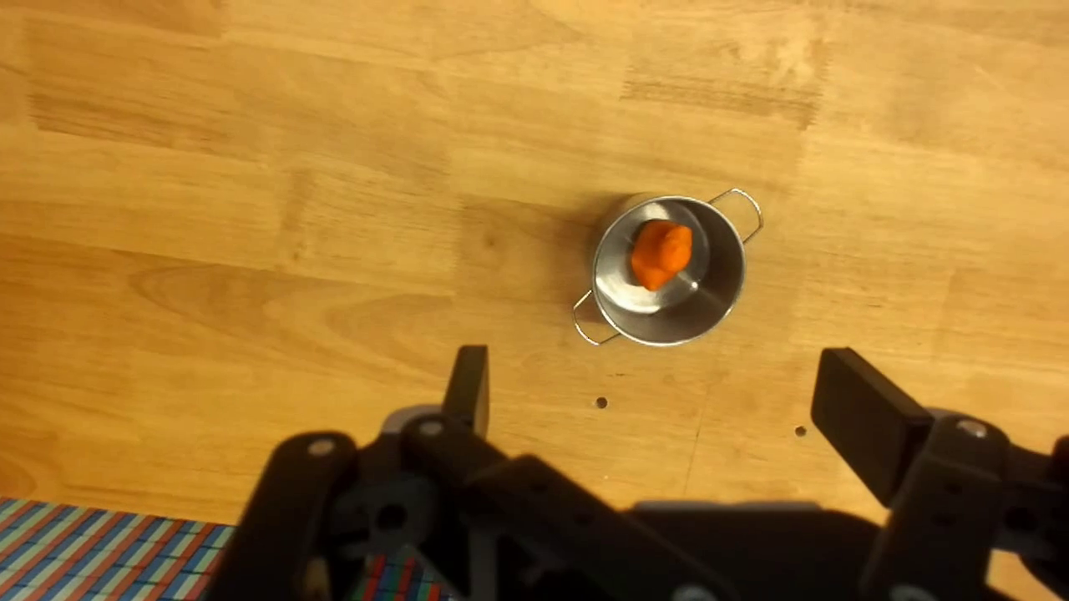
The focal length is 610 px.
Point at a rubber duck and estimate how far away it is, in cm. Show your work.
Pixel: (660, 255)
Opposite edges: (650, 292), (669, 221)
Size in pixels = sqrt((669 - 650)**2 + (292 - 221)**2) = 73 px
Physical size ~ 4.9 cm
Depth = focal length * physical size / size in pixels = 610 * 4.9 / 73 = 40.9 cm
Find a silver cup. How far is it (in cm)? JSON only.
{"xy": [689, 325], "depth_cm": 42.8}
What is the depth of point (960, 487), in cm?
9.1
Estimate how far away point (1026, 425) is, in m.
0.47
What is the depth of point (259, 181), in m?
0.43
